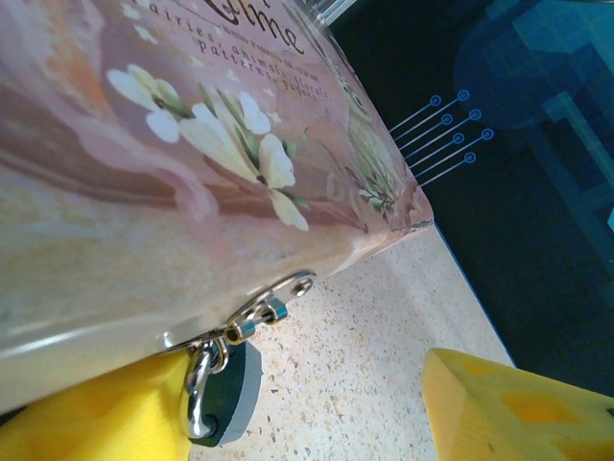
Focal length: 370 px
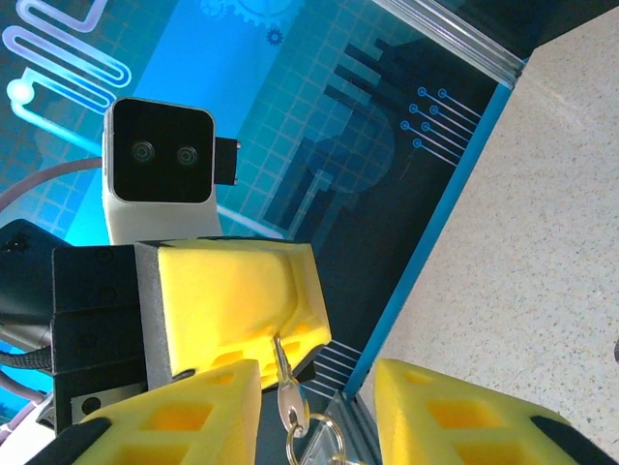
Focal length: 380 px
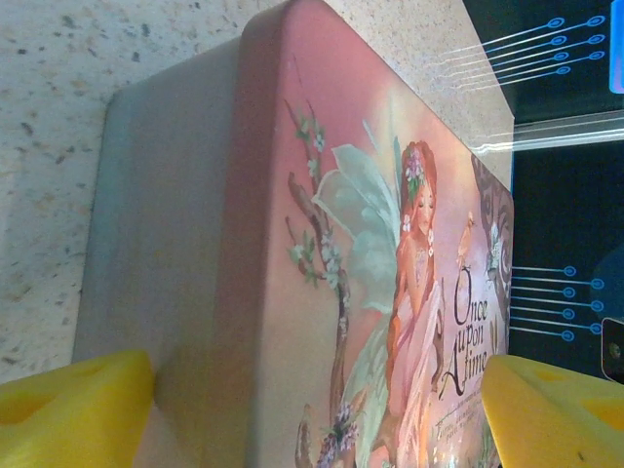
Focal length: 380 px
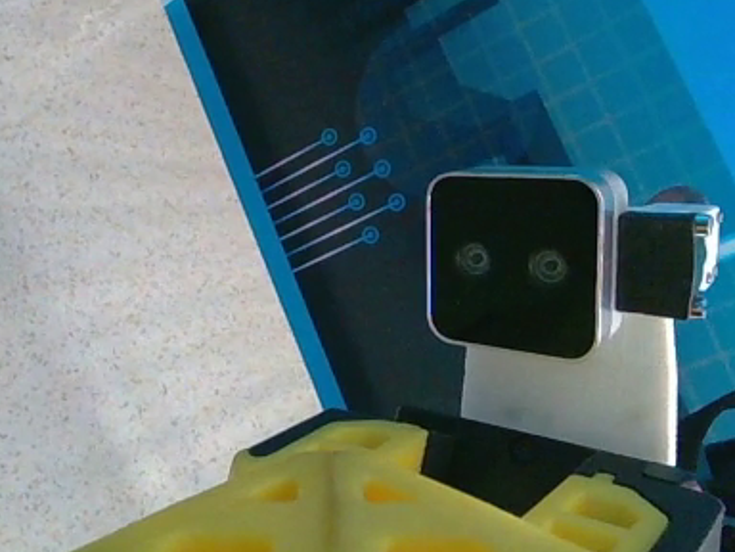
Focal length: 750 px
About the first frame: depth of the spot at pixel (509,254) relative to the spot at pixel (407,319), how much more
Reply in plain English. Roughly 276 mm farther from the camera.
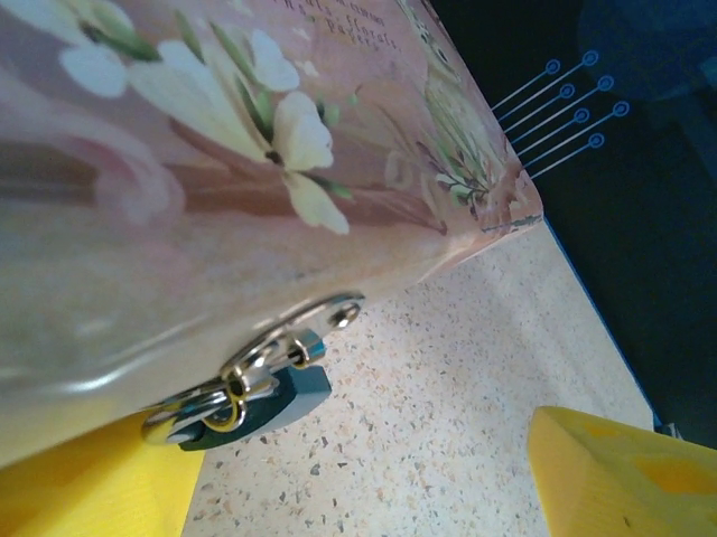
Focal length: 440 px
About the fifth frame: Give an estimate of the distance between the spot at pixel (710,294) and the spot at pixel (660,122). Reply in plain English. The distance is about 213 mm.
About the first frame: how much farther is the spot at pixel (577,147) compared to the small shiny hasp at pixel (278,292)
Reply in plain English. 450 mm behind.
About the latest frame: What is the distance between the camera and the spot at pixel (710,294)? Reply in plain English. I'd estimate 512 mm.
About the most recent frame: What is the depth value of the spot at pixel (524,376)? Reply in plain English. Roughly 287 mm from the viewpoint.
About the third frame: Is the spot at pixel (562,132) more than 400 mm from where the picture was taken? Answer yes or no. yes
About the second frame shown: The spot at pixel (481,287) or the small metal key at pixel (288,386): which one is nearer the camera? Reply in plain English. The small metal key at pixel (288,386) is the nearer one.
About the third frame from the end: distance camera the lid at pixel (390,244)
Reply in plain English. Looks like 110 mm.
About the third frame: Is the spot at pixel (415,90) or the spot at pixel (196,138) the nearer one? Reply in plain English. The spot at pixel (196,138) is nearer the lens.
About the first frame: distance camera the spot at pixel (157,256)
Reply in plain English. That's 56 mm.
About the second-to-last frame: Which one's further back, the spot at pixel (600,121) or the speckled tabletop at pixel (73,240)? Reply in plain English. The spot at pixel (600,121), I'd say.
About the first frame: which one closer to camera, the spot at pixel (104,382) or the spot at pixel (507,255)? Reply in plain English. The spot at pixel (104,382).
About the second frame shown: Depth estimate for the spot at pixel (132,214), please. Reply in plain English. Estimated at 162 mm.
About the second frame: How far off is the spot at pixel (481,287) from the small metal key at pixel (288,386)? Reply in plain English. Somewhere around 489 mm.
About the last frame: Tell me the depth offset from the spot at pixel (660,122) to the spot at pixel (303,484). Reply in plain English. -377 mm.
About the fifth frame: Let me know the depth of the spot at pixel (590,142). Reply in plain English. It's roughly 550 mm from the lens.
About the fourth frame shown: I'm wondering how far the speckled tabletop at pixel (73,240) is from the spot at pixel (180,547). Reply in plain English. The distance is about 486 mm.
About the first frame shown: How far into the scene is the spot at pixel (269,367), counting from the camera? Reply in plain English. Approximately 163 mm.
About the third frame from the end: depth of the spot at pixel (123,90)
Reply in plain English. About 125 mm from the camera.
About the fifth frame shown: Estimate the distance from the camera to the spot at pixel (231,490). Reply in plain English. It's 115 mm away.
